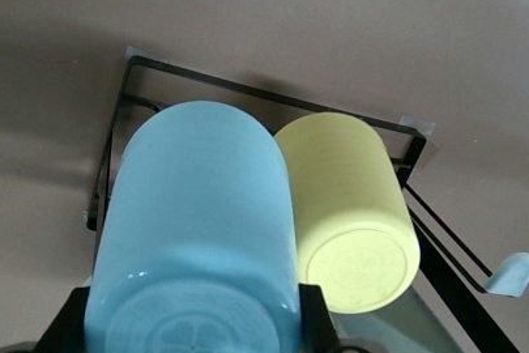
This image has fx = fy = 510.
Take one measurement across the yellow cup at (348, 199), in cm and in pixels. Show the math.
Actual size ≈ 10.0 cm
Endpoints: (334, 113), (367, 311)
Apparent size = √((367 - 334)² + (311 - 113)²) = 201 px
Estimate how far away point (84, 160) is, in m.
0.35
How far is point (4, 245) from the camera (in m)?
0.37
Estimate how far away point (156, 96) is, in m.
0.34
